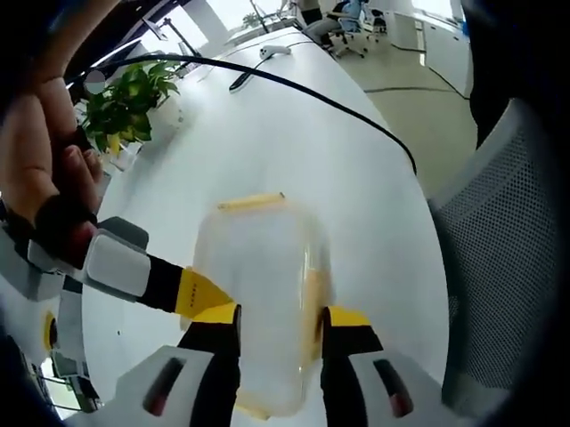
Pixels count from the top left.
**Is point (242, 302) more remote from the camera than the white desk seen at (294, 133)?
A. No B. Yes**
A

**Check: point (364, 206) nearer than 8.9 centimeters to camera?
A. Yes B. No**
B

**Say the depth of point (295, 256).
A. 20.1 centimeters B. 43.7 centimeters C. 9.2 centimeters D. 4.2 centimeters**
A

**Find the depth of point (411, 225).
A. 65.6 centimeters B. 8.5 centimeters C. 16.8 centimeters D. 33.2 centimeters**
C

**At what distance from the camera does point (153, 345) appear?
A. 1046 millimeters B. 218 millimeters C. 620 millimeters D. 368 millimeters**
B

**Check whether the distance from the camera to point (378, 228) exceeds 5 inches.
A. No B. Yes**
B

